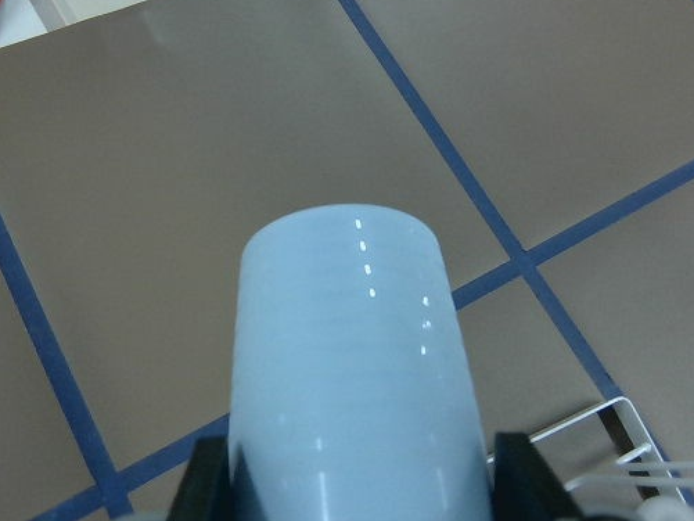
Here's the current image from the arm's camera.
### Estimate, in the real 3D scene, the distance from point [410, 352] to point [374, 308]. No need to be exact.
~13 millimeters.

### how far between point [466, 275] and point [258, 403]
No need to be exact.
~222 millimeters.

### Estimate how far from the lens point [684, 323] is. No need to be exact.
~365 millimeters.

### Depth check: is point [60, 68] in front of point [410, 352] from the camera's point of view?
No.

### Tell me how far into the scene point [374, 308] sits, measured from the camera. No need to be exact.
~150 millimeters.

